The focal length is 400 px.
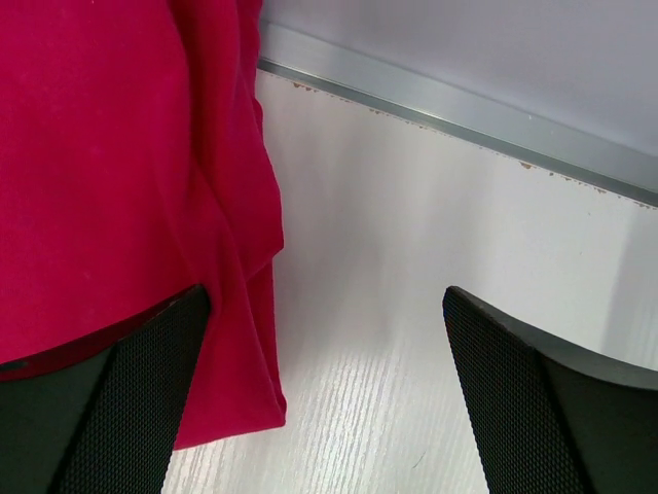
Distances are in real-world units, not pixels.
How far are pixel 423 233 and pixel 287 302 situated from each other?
7.9 cm

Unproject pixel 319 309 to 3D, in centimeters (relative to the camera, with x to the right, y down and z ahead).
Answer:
(-0.6, 3.2, 20.5)

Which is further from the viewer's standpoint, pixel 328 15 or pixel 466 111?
pixel 466 111

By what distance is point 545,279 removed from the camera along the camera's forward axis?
220mm

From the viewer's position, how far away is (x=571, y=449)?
0.237 ft

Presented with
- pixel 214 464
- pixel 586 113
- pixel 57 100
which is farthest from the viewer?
pixel 586 113

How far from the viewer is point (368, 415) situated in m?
0.206

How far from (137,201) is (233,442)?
125mm

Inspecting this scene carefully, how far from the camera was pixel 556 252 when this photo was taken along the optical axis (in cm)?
22.1

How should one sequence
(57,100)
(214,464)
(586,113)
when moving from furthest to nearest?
1. (586,113)
2. (214,464)
3. (57,100)

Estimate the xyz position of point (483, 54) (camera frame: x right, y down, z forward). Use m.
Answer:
(0.078, -0.098, 0.203)

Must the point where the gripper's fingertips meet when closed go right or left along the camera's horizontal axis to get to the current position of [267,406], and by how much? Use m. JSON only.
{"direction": "left", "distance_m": 0.023}

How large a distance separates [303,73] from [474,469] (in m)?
0.231

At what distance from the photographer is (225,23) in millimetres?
144

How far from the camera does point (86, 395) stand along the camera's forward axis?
0.078m

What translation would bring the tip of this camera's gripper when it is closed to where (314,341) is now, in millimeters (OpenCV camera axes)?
(-6, 30, 54)

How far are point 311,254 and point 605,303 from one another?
0.168m

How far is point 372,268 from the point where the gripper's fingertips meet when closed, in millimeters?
64

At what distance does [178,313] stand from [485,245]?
0.162 metres

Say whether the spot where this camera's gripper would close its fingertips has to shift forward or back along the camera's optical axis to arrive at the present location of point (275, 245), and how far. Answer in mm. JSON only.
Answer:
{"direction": "forward", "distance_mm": 21}

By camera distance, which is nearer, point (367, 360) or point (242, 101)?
point (242, 101)

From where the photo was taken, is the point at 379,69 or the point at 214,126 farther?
the point at 379,69

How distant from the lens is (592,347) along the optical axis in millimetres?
222

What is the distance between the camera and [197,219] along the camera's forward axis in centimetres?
14.2

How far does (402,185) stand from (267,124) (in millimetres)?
76

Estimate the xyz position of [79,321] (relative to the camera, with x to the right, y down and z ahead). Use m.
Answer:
(-0.094, 0.028, 0.149)

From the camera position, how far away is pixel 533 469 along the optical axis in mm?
86
